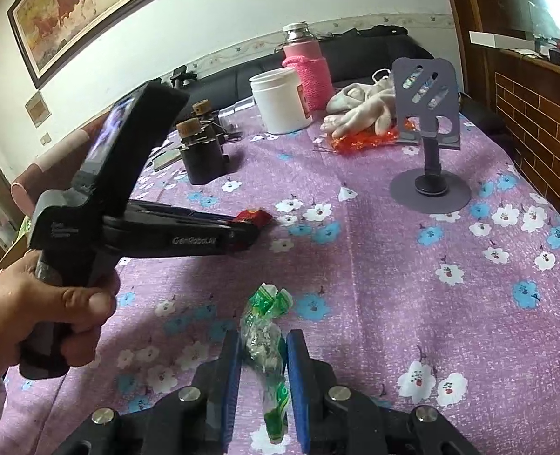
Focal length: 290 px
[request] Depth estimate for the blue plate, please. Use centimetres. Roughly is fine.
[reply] No blue plate visible
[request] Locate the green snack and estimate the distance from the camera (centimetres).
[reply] x=266, y=346, 11 cm
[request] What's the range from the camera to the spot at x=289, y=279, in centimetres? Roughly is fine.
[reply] 21
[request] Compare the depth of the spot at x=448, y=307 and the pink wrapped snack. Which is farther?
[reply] No pink wrapped snack visible
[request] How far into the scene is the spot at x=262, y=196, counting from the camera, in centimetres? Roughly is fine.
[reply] 32
